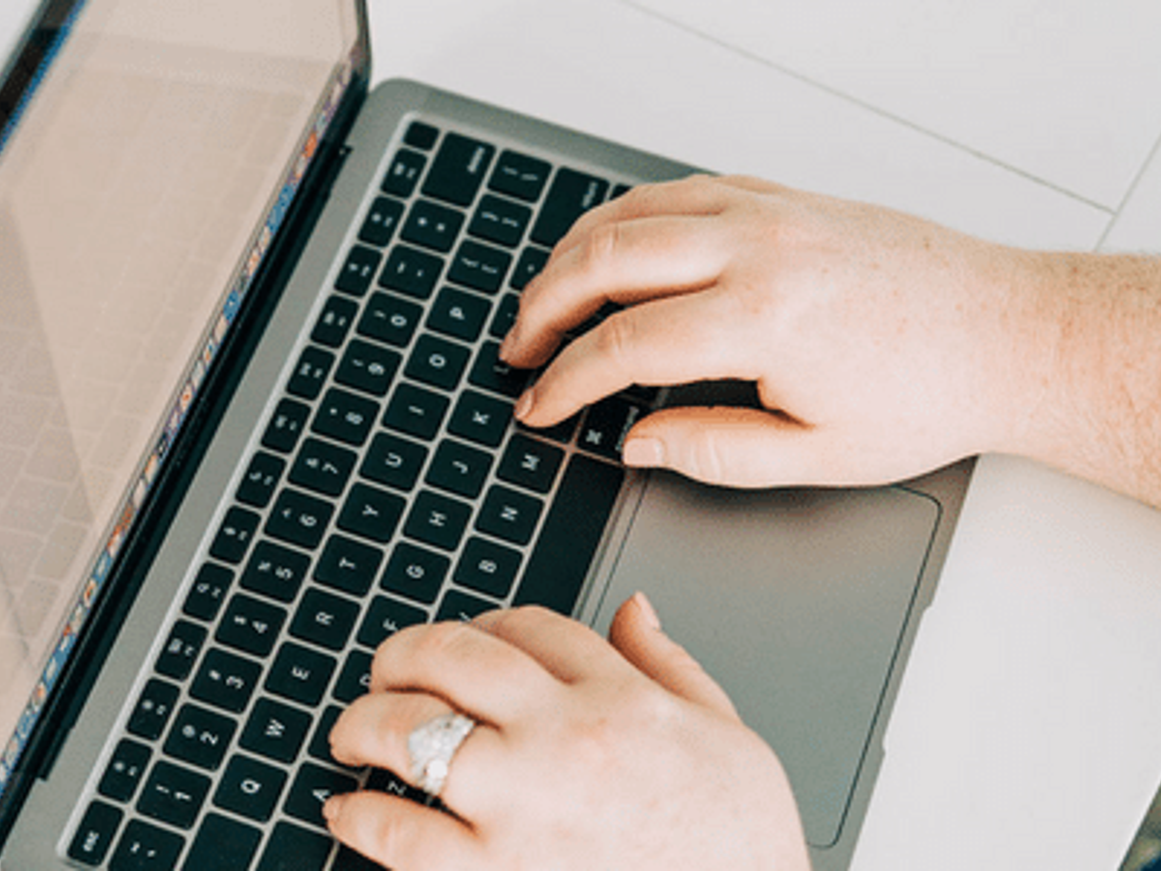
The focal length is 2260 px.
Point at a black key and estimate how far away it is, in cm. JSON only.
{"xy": [570, 535], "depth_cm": 73.4}
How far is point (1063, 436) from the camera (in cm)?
73.8
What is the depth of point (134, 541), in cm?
72.8
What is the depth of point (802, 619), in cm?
72.2
